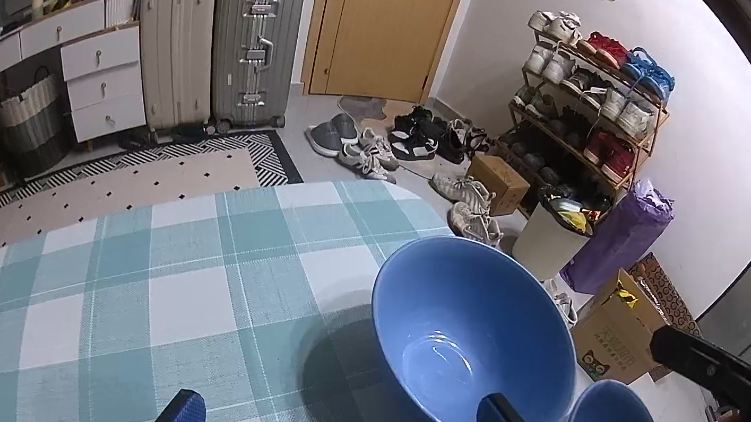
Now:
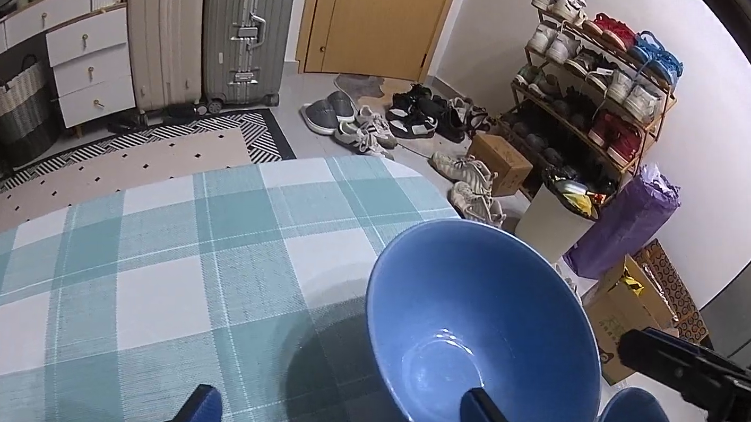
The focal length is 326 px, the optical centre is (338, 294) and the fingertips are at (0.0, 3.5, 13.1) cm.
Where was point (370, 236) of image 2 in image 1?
[374, 252]
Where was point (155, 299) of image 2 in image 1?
[185, 303]
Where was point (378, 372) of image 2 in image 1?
[384, 366]
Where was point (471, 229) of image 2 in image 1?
[464, 246]
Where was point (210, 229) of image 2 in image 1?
[233, 244]
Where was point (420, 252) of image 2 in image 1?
[414, 263]
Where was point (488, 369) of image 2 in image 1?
[478, 366]
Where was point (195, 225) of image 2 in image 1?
[219, 240]
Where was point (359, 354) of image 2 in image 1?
[366, 352]
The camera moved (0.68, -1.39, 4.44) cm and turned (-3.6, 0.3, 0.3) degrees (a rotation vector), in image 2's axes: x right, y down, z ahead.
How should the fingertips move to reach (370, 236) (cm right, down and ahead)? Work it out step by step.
Match in image 1: (374, 252)
Lens distortion: small
Corrected for the turn = (374, 252) rotated by (3.6, -0.3, -0.3) degrees = (372, 231)
Disparity in y = 231 - 236 = -5 px, too small to triangulate
Depth ≈ 34.1 cm
Right of the camera = (x - centre x) × depth / focal length = (370 - 338) × 34.1 / 326 = 3.3 cm
Down from the camera = (y - centre y) × depth / focal length = (236 - 294) × 34.1 / 326 = -6.1 cm
From the fingertips = (right, down, depth) - fingertips = (3.3, -6.1, 34.1) - (0.0, 3.5, 13.1) = (3.3, -9.6, 21.0) cm
Would closing now pinch that exact spot? no
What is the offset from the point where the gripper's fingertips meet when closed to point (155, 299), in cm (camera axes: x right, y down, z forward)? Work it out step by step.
Match in image 1: (185, 303)
Lens distortion: too large to triangulate
Depth ≈ 25.1 cm
Right of the camera ≈ -15.9 cm
Down from the camera ≈ 0.4 cm
From the fingertips = (right, down, depth) - fingertips = (-15.9, 0.4, 25.1) - (0.0, 3.5, 13.1) = (-15.9, -3.1, 12.0) cm
Would closing now pinch that exact spot? no
